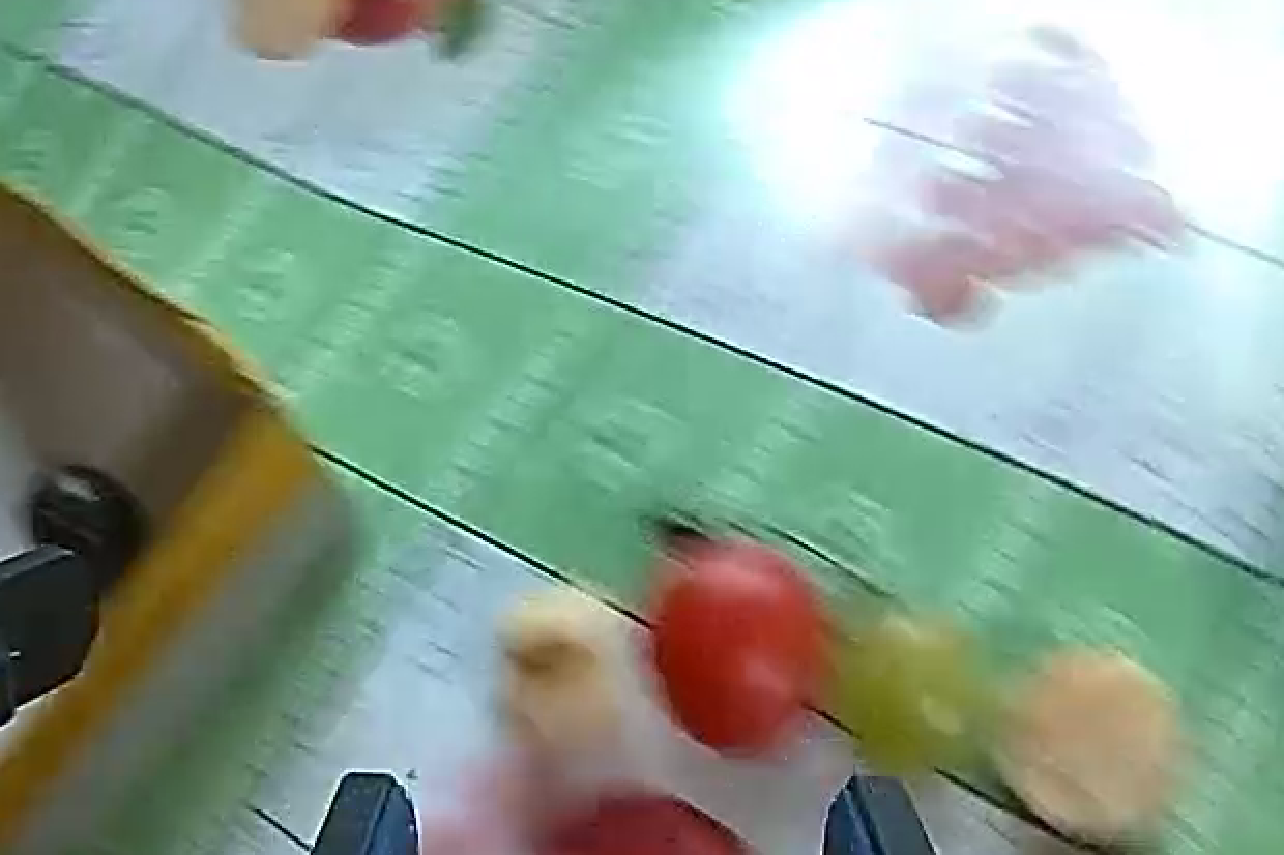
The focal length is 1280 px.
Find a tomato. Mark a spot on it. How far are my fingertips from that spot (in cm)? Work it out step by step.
Where the fingertips would meet: pixel (610, 841), depth ≈ 12.9 cm
Tomato: pixel (732, 624), depth ≈ 20.0 cm
Ahead = object depth - fingertip depth = 20.0 - 12.9 = 7.1 cm
Right of the fingertips ≈ 2.0 cm
Down from the fingertips ≈ -1.5 cm
Distance = √(ahead² + right² + down²) = √(7.1² + 2.0² + (-1.5)²) = 7.5 cm
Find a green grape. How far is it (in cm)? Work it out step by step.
Pixel: (903, 688)
Opposite edges: (835, 691), (982, 691)
Size in the image = 982 - 835 = 147 px
Physical size ≈ 2.3 cm
Distance = focal length · physical size / size in the image = 1280 · 2.3 / 147 = 20.0 cm
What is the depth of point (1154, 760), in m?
0.18
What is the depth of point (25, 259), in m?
0.31
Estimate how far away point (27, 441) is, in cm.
28.4
